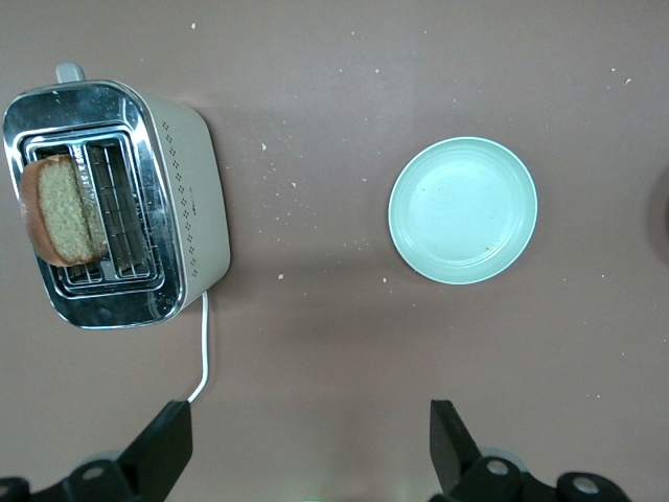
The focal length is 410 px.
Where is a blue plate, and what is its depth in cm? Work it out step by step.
Pixel: (463, 199)
Edge pixels: (389, 210), (536, 210)
Span in pixels = 536 - 389 = 147 px
Physical span ≈ 19.7 cm
Depth = focal length · physical span / span in pixels = 410 · 19.7 / 147 = 54.9 cm
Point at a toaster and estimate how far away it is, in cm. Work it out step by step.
Pixel: (140, 149)
Edge pixels: (91, 81), (152, 323)
Span in pixels = √((152 - 91)² + (323 - 81)²) = 250 px
Physical span ≈ 24.1 cm
Depth = focal length · physical span / span in pixels = 410 · 24.1 / 250 = 39.5 cm
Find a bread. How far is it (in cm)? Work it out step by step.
Pixel: (66, 232)
Edge pixels: (42, 159), (76, 263)
Span in pixels = √((76 - 42)² + (263 - 159)²) = 109 px
Physical span ≈ 10.0 cm
Depth = focal length · physical span / span in pixels = 410 · 10.0 / 109 = 37.6 cm
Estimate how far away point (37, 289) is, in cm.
61.5
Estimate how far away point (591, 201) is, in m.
0.552
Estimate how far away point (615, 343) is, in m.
0.594
